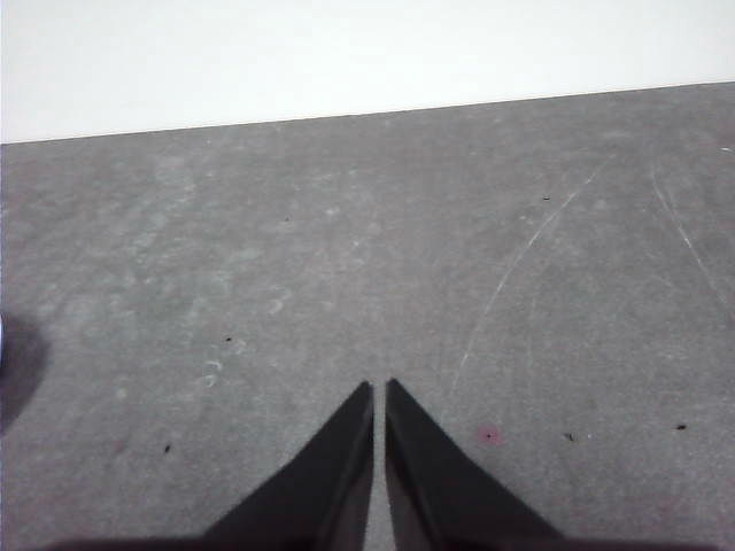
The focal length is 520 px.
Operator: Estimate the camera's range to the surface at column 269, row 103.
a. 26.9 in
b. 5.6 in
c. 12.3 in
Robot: a.
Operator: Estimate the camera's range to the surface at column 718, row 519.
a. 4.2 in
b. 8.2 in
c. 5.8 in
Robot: b.
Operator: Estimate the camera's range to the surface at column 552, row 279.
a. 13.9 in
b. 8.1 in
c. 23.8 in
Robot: a.
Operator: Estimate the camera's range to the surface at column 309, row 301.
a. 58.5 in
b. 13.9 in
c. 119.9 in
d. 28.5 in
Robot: b.
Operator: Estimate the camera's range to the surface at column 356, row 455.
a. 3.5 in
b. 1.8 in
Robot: a.
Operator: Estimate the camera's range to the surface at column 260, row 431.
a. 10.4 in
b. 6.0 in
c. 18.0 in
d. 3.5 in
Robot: a.
